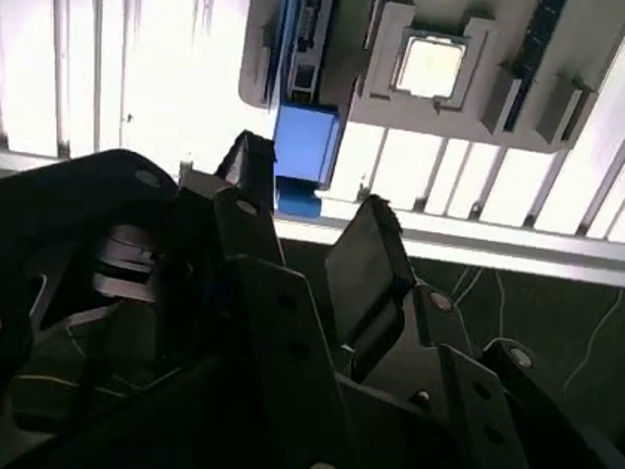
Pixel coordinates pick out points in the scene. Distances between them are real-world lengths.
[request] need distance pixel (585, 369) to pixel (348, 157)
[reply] approx. 158.7 cm
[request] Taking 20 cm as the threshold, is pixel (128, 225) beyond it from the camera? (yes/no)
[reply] no
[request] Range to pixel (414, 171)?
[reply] approx. 39.3 cm
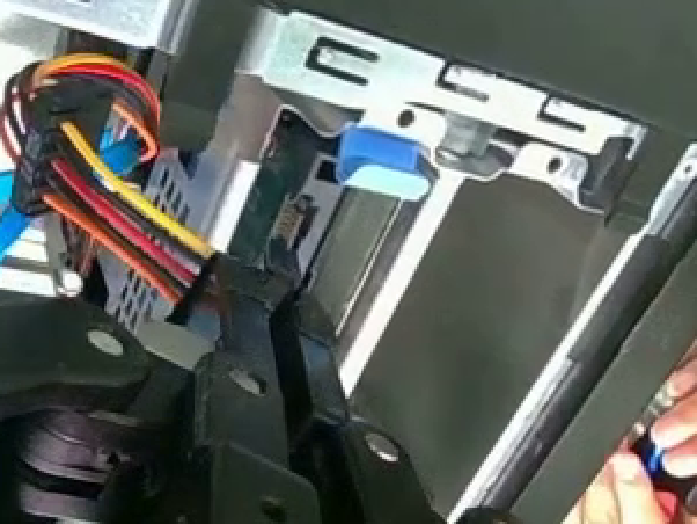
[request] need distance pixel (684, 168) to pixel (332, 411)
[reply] approx. 10.1 cm
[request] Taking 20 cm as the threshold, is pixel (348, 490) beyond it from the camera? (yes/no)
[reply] no
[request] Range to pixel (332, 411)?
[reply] approx. 13.4 cm
